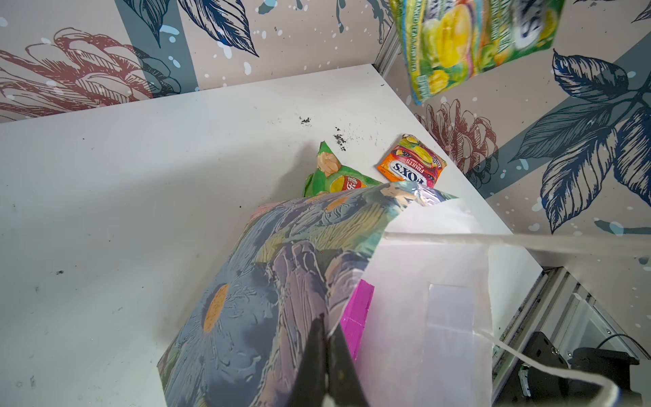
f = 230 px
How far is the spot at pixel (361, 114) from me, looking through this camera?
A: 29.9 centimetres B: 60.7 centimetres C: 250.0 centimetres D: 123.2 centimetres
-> B
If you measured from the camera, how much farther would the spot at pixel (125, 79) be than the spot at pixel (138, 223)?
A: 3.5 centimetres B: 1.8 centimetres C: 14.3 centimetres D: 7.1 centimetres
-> D
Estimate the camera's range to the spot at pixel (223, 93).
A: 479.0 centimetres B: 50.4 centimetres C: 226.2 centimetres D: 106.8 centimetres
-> B
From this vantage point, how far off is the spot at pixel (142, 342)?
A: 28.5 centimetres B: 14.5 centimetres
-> A
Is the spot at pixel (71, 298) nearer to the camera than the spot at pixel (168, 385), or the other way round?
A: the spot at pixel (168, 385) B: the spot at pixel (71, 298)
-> A
